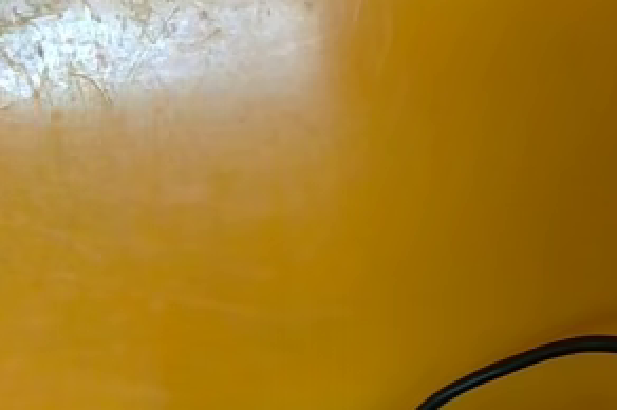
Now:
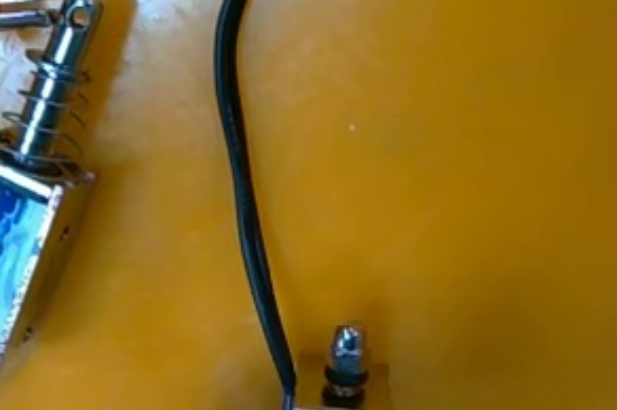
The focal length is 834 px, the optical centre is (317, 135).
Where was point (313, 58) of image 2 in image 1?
[17, 372]
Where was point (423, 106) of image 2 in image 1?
out of view
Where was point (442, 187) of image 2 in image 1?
out of view
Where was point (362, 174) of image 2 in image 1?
out of view
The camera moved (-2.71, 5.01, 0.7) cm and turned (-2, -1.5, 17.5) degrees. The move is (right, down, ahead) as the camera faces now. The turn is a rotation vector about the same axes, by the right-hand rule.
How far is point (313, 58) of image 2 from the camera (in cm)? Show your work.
In image 1: (17, 372)
Lens distortion: small
Corrected for the turn = (17, 372) rotated by (2, 1.5, -17.5) degrees = (123, 414)
Shift in y = 414 - 58 = 356 px
Pixels from centre = 414 - 135 = 279 px
Depth = (focal length * move down - pixels from centre * move ahead) / shift = (834 * 5.01 - 279 * 0.7) / 356 = (4178.34 - 195.3) / 356 = 3983.04 / 356 = 11.2 cm
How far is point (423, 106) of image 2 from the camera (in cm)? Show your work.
In image 1: out of view, so can't triangulate
Estimated depth ~ 11.2 cm
